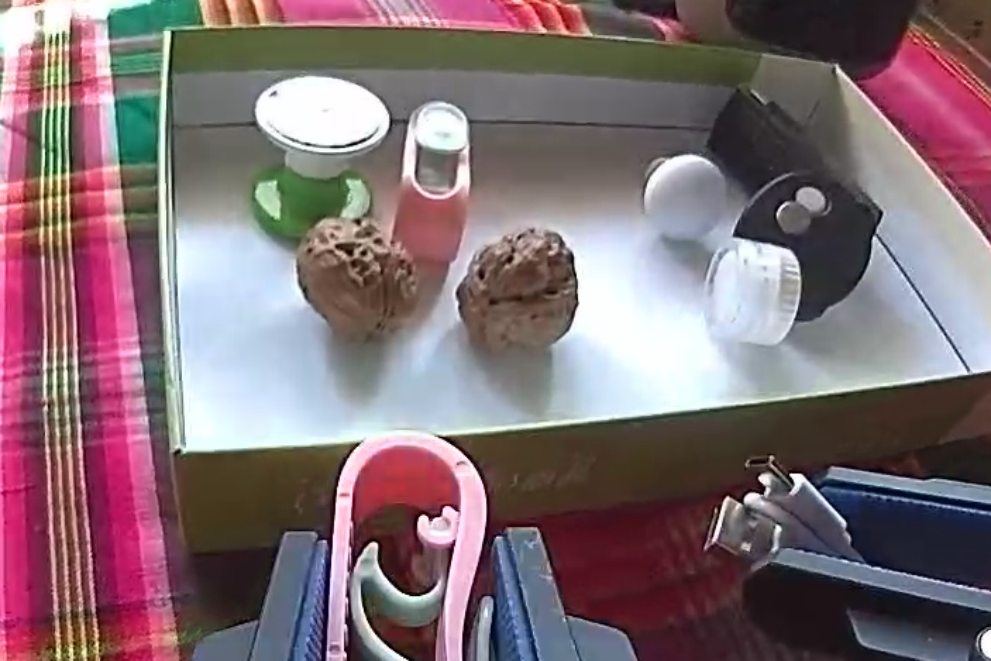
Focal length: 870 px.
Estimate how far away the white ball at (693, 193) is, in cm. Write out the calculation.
Physical size: about 2.6 cm
Edges: (691, 241), (695, 153)
Size in the image = sqrt((695 - 691)^2 + (241 - 153)^2) = 88 px
Depth = focal length * physical size / size in the image = 870 * 2.6 / 88 = 25.7 cm
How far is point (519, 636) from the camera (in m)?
0.095
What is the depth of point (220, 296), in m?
0.211
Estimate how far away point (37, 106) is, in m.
0.258
